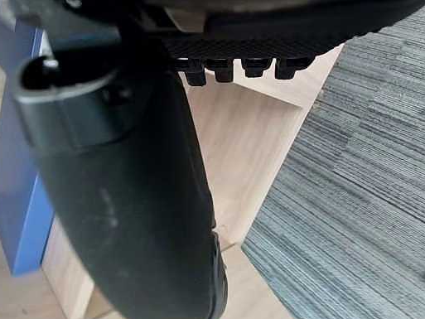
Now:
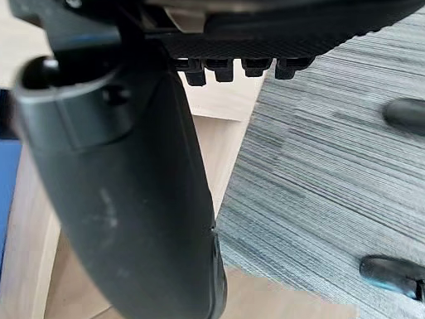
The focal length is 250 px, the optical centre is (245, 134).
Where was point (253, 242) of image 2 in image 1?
[299, 241]
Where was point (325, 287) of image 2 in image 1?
[379, 303]
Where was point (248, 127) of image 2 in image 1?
[308, 116]
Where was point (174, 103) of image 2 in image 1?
on the gripper
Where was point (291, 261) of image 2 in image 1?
[342, 269]
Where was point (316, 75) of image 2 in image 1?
[403, 64]
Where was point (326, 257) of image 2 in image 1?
[387, 271]
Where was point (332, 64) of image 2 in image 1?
[424, 52]
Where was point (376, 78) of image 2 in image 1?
out of view
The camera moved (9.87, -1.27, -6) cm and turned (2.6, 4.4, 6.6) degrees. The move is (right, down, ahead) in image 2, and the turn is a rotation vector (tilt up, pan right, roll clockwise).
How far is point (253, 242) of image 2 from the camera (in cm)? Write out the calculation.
Match in image 1: (299, 241)
Lens distortion: small
Without the rotation = (299, 241) rotated by (-2.6, -4.4, -6.6) degrees = (293, 247)
Shift in x = 293 − 253 = 40 px
Pixels from centre = 293 − 245 = 48 px
Depth = (focal length × move right − pixels from centre × move ahead) ÷ shift = (250 × 9.87 − 48 × (-6)) ÷ 40 = (2467.5 − (-288)) ÷ 40 = 2755.5 ÷ 40 = 68.9 cm
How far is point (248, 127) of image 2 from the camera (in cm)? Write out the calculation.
Match in image 1: (308, 116)
Lens distortion: small
Without the rotation = (308, 116) rotated by (-2.6, -4.4, -6.6) degrees = (286, 122)
Shift in x = 286 − 248 = 38 px
Pixels from centre = 286 − 245 = 41 px
Depth = (focal length × move right − pixels from centre × move ahead) ÷ shift = (250 × 9.87 − 41 × (-6)) ÷ 38 = (2467.5 − (-246)) ÷ 38 = 2713.5 ÷ 38 = 71.4 cm
